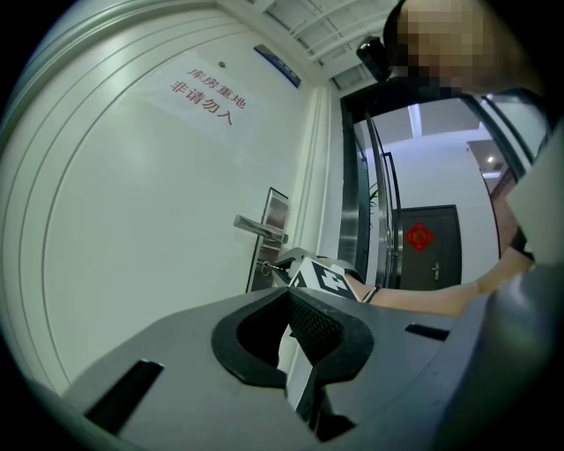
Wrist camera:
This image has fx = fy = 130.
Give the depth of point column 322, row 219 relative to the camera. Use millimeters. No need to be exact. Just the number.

422

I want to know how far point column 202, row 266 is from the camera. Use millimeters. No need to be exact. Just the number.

227

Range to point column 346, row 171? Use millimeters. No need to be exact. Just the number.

673

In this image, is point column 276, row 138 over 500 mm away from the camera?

No

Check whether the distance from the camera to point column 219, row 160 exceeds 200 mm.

Yes

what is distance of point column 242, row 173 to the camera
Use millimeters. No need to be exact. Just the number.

296

